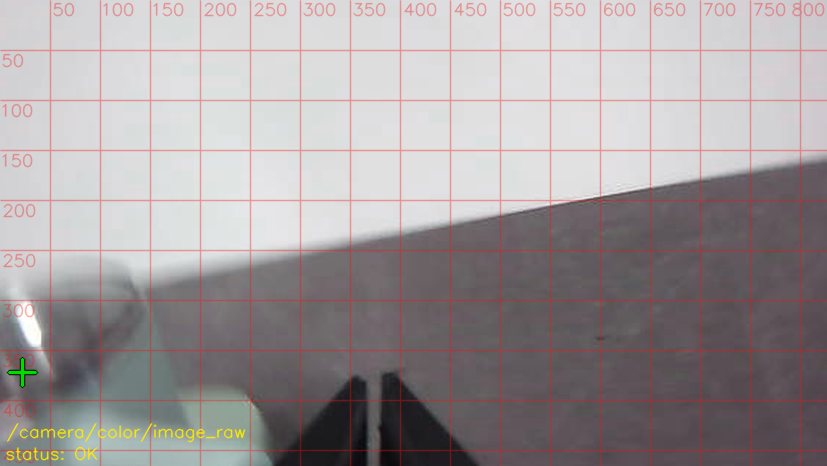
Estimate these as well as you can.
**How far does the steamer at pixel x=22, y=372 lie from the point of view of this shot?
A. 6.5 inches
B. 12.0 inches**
B

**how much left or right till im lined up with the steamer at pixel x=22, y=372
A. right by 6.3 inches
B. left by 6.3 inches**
B

